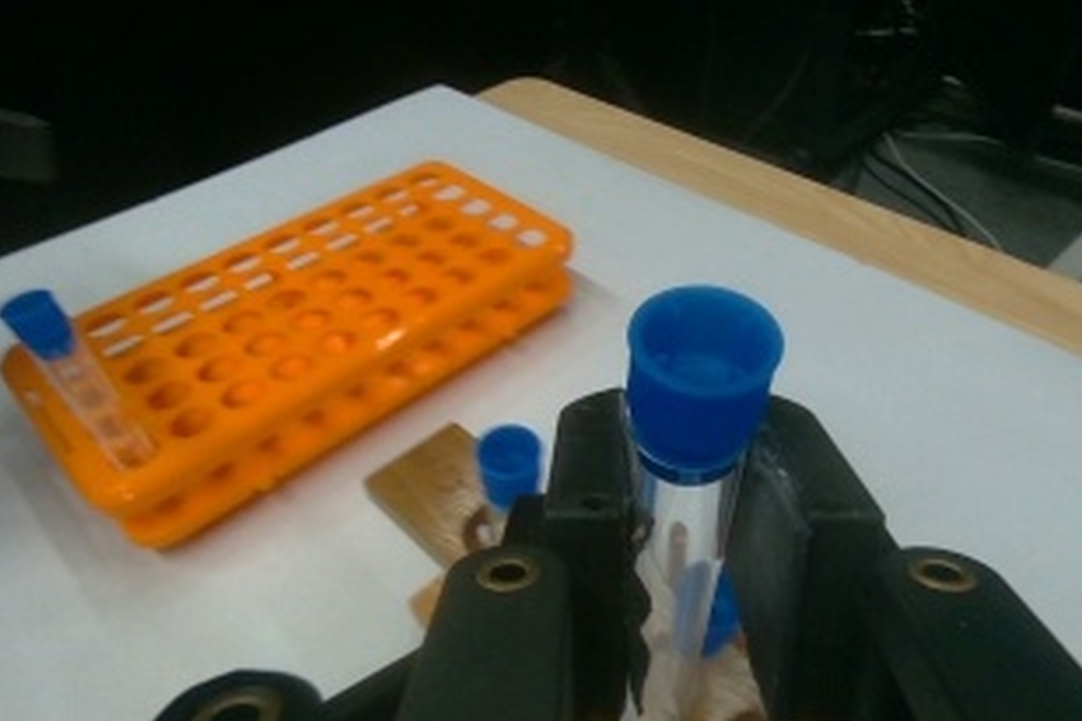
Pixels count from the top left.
Operator: gripper aperture needed for the blue cap near 702,334 (metres)? Number only.
Robot: 0.012
Operator: depth from camera for the blue cap near 702,334
(in metres) Number only.
Robot: 0.070
Operator: The blue cap near 702,334 — real length (metres)? Number only.
Robot: 0.018
Operator: What is the longest dimension of the orange rack near 267,348 (metres)? Number only.
Robot: 0.239
Operator: So how far away from us is the blue-capped tube near 29,313 in this picture (metres)? Number only.
Robot: 0.234
Operator: The orange rack near 267,348 is how far from the camera (metres)? Number only.
Robot: 0.339
